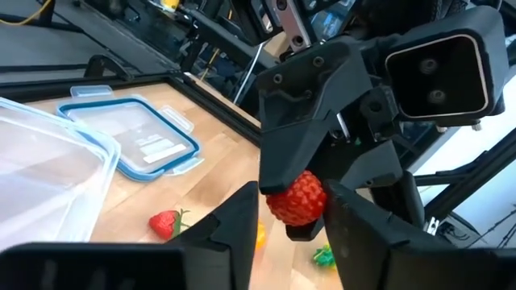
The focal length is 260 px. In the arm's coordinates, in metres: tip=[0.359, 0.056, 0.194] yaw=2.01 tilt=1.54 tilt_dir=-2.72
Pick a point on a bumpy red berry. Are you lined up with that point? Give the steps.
Bumpy red berry: pixel (296, 198)
Going straight down, the gripper lands at: (284, 192)
Offset right in the image ≈ 0.000 m
Offset up in the image ≈ -0.012 m
Image right, in the arm's axes = (cos(yaw), sin(yaw)) = (cos(2.01), sin(2.01)) = (-0.425, 0.905)
Image up, in the arm's axes = (-sin(yaw), cos(yaw)) = (-0.905, -0.425)
Move = offset right × image right + offset up × image up = 0.000 × (-0.425, 0.905) + (-0.012) × (-0.905, -0.425) = (0.011, 0.005) m
New position = tip + move = (0.359, 0.056) + (0.011, 0.005) = (0.370, 0.061) m
Distance to move = √(0.011² + 0.005²) = 0.012 m
Lined up (within 0.02 m)? 0.012 < 0.02, so yes
